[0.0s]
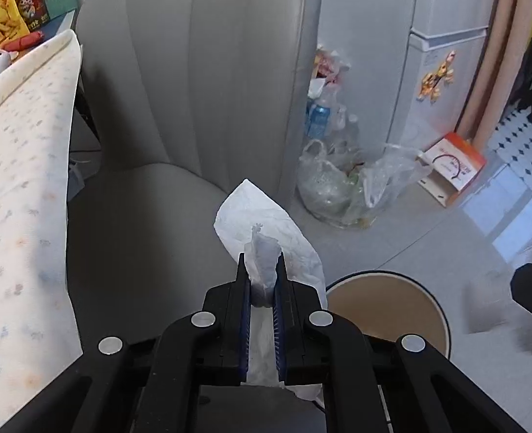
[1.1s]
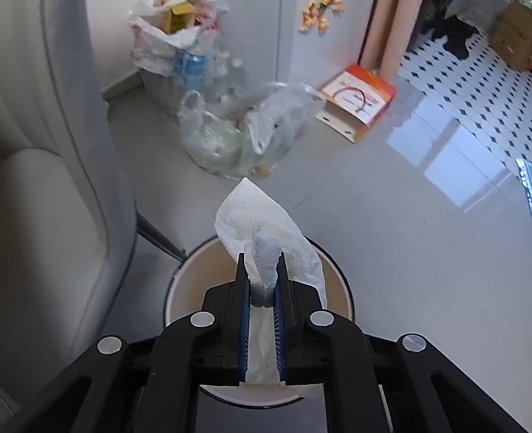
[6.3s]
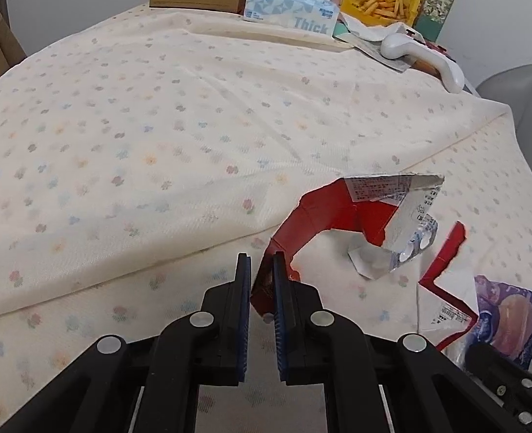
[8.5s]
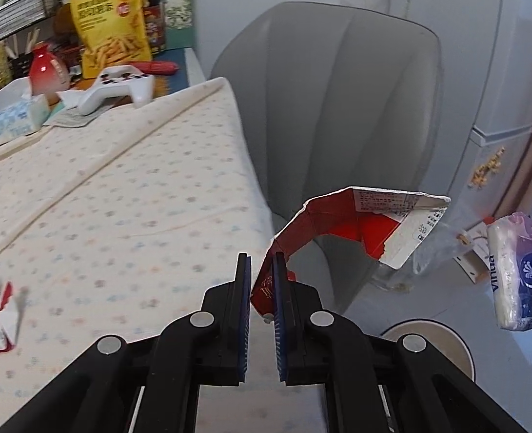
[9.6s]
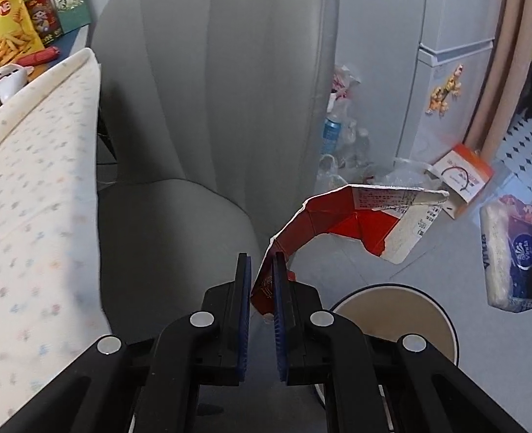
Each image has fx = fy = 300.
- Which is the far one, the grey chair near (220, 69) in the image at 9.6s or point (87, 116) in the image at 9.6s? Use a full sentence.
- Checking the grey chair near (220, 69) in the image at 9.6s against point (87, 116) in the image at 9.6s, the farther from the camera turns out to be the grey chair near (220, 69) in the image at 9.6s.
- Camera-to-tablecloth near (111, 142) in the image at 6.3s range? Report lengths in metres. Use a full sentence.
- The depth of the tablecloth near (111, 142) in the image at 6.3s is 0.186 m.
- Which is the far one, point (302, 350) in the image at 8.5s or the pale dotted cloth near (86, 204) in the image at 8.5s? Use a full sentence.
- As for point (302, 350) in the image at 8.5s and the pale dotted cloth near (86, 204) in the image at 8.5s, the farther away is the pale dotted cloth near (86, 204) in the image at 8.5s.
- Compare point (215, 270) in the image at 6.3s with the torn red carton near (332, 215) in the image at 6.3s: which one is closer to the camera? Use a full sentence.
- Looking at point (215, 270) in the image at 6.3s and the torn red carton near (332, 215) in the image at 6.3s, the camera sits closer to the torn red carton near (332, 215) in the image at 6.3s.
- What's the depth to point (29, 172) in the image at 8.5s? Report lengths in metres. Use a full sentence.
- Relative to the camera, point (29, 172) in the image at 8.5s sits at a depth of 0.328 m.
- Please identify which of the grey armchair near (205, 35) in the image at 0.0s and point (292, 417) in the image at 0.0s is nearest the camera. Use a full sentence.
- Between point (292, 417) in the image at 0.0s and the grey armchair near (205, 35) in the image at 0.0s, the nearer to the camera turns out to be the grey armchair near (205, 35) in the image at 0.0s.
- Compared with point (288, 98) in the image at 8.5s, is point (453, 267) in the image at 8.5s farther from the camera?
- yes
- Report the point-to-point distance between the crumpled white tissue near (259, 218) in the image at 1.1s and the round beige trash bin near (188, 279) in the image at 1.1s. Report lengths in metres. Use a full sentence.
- The Euclidean distance from the crumpled white tissue near (259, 218) in the image at 1.1s to the round beige trash bin near (188, 279) in the image at 1.1s measures 0.275 m.
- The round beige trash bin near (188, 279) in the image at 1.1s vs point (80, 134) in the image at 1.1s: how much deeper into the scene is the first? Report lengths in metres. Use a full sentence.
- How much farther the round beige trash bin near (188, 279) in the image at 1.1s is than point (80, 134) in the image at 1.1s from the camera: 0.173 m.
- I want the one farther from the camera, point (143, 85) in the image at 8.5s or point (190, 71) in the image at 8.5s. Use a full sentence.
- Of point (143, 85) in the image at 8.5s and point (190, 71) in the image at 8.5s, the more remote from the camera is point (190, 71) in the image at 8.5s.
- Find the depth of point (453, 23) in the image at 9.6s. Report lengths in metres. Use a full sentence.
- The z-distance from the camera to point (453, 23) in the image at 9.6s is 0.535 m.
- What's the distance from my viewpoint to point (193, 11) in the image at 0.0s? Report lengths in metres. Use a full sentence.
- By my estimate, point (193, 11) in the image at 0.0s is 0.345 m from the camera.
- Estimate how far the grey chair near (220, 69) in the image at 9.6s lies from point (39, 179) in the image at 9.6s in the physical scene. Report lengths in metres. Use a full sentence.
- In the real scene, point (39, 179) in the image at 9.6s and the grey chair near (220, 69) in the image at 9.6s are separated by 0.291 m, point to point.
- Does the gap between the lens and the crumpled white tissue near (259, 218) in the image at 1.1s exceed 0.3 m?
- no
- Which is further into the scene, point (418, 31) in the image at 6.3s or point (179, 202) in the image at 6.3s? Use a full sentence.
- Of point (418, 31) in the image at 6.3s and point (179, 202) in the image at 6.3s, the camera is farther from point (418, 31) in the image at 6.3s.
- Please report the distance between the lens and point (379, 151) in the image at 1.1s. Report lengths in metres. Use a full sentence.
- Measured from the camera, point (379, 151) in the image at 1.1s is 1.001 m away.
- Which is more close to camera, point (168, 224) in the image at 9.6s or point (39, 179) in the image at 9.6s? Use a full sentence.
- Weighing point (168, 224) in the image at 9.6s against point (39, 179) in the image at 9.6s for camera distance, the nearer is point (39, 179) in the image at 9.6s.
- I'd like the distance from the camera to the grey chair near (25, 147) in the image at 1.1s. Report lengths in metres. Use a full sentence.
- From the lens, the grey chair near (25, 147) in the image at 1.1s is about 0.423 m away.
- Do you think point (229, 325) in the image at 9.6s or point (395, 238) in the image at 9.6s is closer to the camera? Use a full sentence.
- Of the two, point (229, 325) in the image at 9.6s and point (395, 238) in the image at 9.6s, the one nearest the camera is point (229, 325) in the image at 9.6s.
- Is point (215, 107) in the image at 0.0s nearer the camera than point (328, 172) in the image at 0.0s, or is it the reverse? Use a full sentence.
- Of point (215, 107) in the image at 0.0s and point (328, 172) in the image at 0.0s, nearest the camera position is point (215, 107) in the image at 0.0s.
